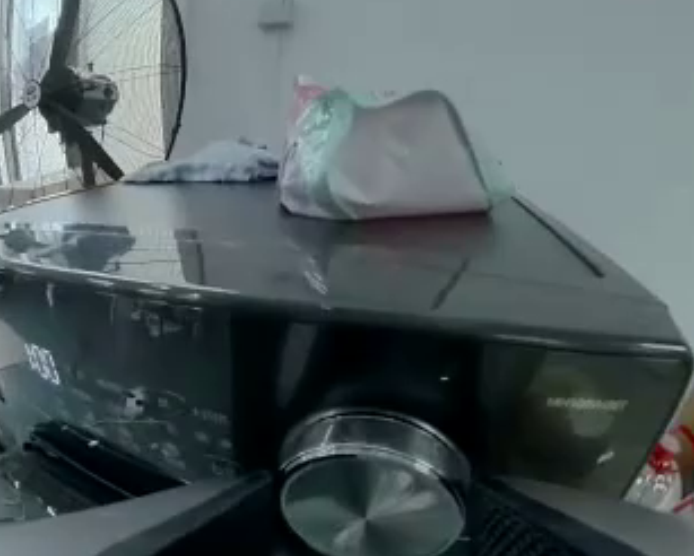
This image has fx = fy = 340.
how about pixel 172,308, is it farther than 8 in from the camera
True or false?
False.

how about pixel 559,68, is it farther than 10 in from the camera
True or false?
True.

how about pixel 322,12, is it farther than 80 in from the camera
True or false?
False.

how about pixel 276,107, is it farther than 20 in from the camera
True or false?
True.

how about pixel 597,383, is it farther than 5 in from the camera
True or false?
False.

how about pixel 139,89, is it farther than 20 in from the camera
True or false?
True.

